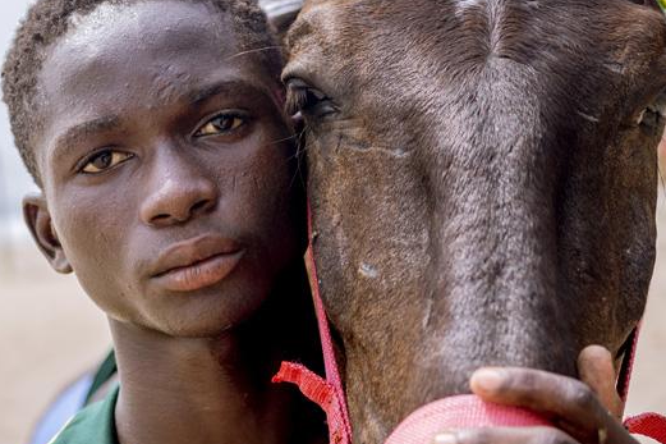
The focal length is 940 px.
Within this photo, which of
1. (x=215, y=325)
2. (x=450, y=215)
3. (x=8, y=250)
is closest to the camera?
(x=450, y=215)

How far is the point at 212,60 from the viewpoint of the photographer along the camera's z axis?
158 centimetres

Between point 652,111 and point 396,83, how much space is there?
0.46 meters

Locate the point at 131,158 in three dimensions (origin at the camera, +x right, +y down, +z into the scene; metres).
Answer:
(-0.33, -0.11, 1.53)

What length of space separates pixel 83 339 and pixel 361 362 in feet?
43.5

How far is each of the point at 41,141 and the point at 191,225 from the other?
0.35 meters

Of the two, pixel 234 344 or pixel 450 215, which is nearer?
pixel 450 215

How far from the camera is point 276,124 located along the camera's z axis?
161cm

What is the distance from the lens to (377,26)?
1.45m

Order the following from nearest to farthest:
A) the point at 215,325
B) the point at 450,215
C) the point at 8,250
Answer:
the point at 450,215 → the point at 215,325 → the point at 8,250

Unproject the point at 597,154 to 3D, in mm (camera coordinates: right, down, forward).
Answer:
(387, -100, 1390)

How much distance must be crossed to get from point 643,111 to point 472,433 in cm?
70

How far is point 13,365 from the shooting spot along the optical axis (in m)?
12.2

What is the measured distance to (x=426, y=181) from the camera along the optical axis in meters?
1.34

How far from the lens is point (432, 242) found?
1292 millimetres

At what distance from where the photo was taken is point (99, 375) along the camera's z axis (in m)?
2.61

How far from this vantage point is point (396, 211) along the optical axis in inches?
53.3

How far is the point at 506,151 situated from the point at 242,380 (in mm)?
682

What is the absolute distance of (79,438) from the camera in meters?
1.73

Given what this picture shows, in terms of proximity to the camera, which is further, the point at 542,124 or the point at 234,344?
the point at 234,344

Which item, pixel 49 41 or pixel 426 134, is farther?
pixel 49 41

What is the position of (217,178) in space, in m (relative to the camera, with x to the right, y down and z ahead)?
(-0.19, -0.07, 1.50)

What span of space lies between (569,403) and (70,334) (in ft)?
47.3
